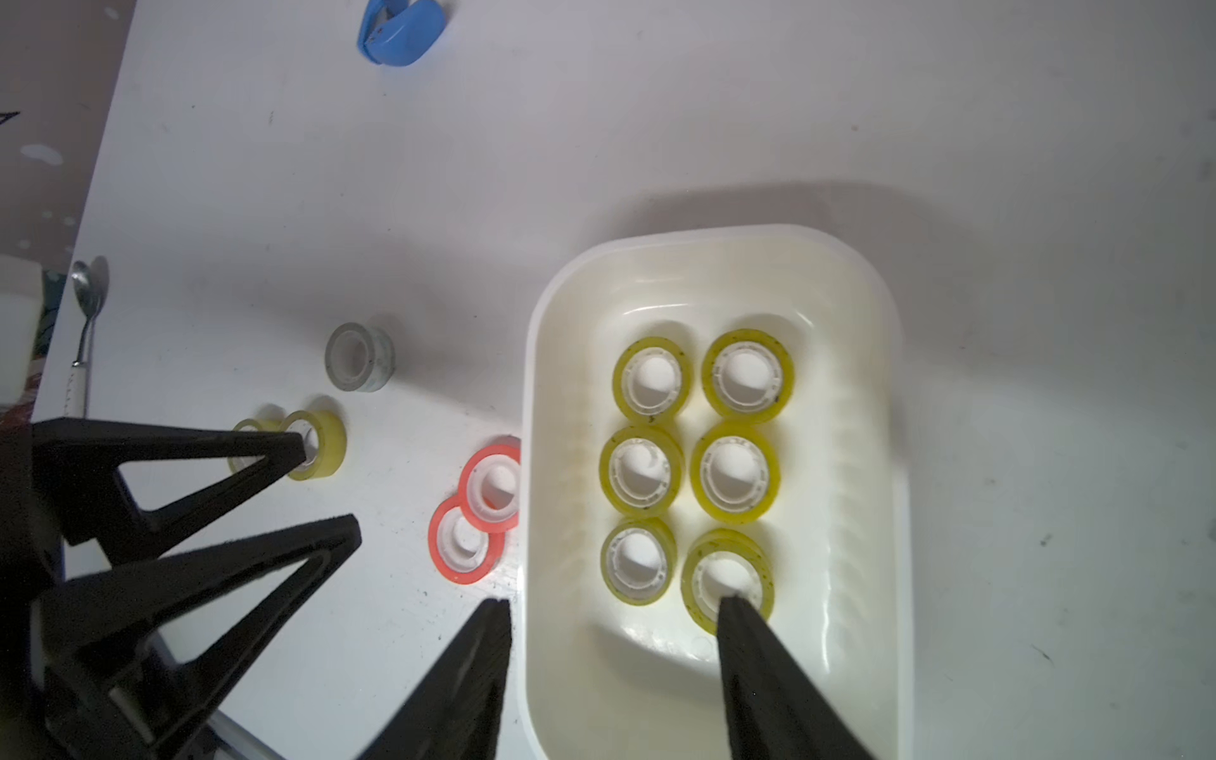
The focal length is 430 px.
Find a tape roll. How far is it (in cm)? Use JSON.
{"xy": [724, 544], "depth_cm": 22.7}
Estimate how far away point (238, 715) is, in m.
0.329
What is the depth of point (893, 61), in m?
0.239
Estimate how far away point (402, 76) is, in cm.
33.1
